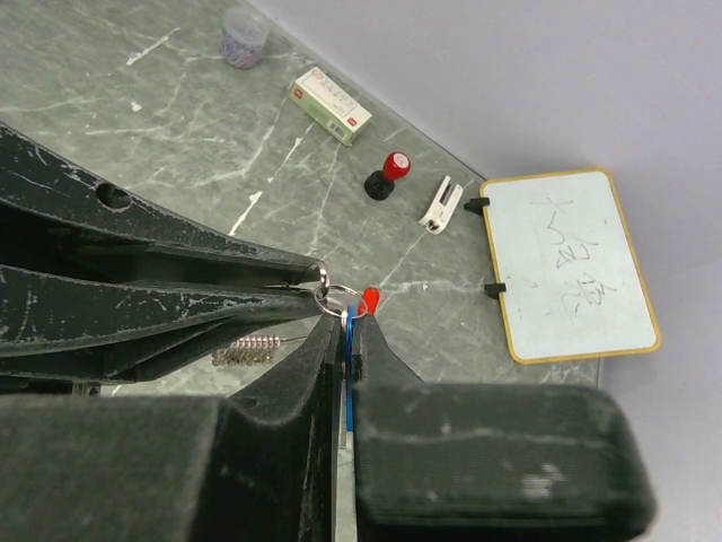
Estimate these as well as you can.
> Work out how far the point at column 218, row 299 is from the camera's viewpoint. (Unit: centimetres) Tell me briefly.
13.9 cm.
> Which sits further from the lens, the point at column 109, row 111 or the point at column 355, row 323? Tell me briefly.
Probably the point at column 109, row 111.
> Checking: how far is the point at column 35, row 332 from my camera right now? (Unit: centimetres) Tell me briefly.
Close to 10.0 cm.
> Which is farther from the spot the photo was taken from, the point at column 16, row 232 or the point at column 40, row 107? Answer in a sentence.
That would be the point at column 40, row 107.
